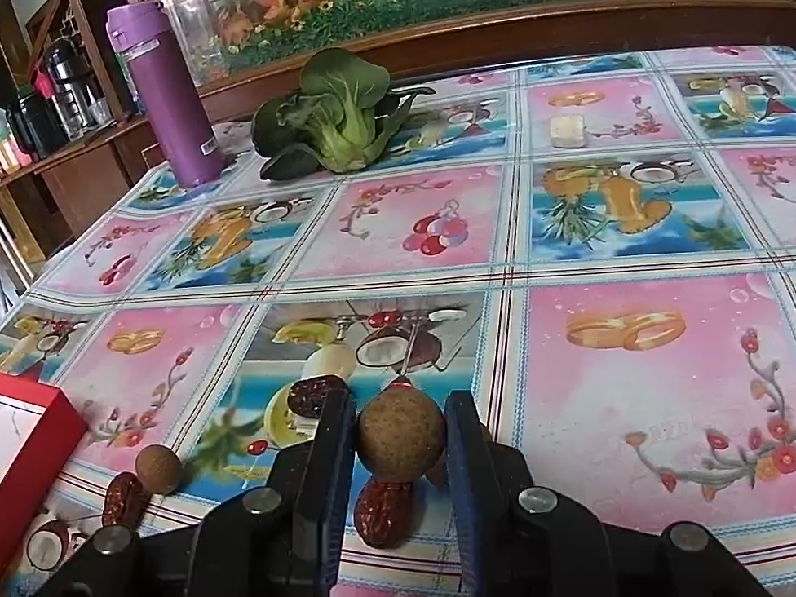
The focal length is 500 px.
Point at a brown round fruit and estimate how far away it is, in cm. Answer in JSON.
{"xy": [402, 423], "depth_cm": 11.4}
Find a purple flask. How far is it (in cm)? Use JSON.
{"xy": [139, 29], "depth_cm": 42.7}
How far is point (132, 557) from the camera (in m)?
0.062
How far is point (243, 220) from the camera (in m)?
0.404
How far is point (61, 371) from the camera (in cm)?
29.3
